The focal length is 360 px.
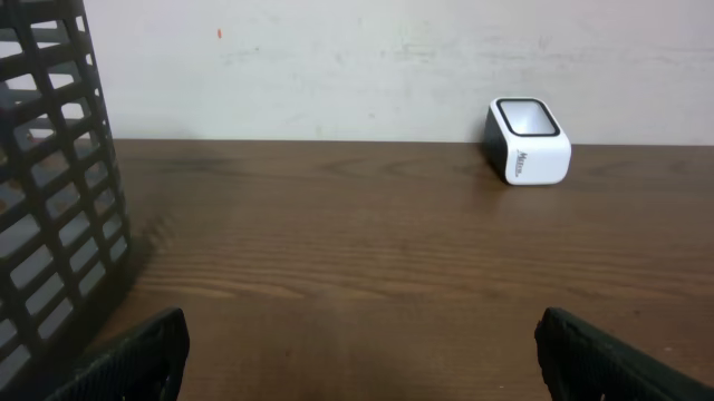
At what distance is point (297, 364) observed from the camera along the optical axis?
27.0 centimetres

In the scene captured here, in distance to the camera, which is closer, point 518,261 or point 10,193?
point 10,193

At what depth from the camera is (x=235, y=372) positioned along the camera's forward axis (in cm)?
26.4

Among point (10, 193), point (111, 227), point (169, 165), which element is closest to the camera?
point (10, 193)

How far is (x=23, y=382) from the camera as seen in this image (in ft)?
0.721

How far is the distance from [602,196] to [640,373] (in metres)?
0.498

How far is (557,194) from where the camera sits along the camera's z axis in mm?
480

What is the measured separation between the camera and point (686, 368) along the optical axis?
0.270 meters

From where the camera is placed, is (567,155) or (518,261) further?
(567,155)

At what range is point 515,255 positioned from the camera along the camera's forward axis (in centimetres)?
37.5

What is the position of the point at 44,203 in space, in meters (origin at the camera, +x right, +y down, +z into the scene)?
(-0.188, 0.001, 0.214)

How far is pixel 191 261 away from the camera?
0.364 metres

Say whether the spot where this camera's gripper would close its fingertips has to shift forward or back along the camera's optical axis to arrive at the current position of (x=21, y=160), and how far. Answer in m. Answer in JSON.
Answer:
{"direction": "forward", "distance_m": 0.101}

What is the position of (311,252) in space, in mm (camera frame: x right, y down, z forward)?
(-49, 53, 377)

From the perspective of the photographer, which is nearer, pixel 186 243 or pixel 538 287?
pixel 538 287

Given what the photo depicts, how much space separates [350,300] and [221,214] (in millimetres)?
205

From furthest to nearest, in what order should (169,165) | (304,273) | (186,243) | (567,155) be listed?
(169,165)
(567,155)
(186,243)
(304,273)

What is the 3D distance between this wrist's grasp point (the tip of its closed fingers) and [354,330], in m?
0.214

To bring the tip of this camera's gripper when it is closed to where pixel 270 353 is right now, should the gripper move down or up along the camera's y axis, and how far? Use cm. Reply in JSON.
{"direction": "down", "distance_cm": 8.4}

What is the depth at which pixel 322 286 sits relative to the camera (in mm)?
336

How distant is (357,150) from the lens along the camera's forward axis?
584mm

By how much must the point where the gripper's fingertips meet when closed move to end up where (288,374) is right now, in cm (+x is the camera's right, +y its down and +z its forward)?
(-5.1, 9.3, 16.8)

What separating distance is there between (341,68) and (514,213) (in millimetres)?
332

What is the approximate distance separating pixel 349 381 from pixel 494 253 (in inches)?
8.05

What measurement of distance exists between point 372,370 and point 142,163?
472 mm

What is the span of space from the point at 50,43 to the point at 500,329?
1.251ft

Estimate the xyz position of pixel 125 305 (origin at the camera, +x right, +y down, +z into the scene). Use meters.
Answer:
(-0.205, 0.092, 0.315)
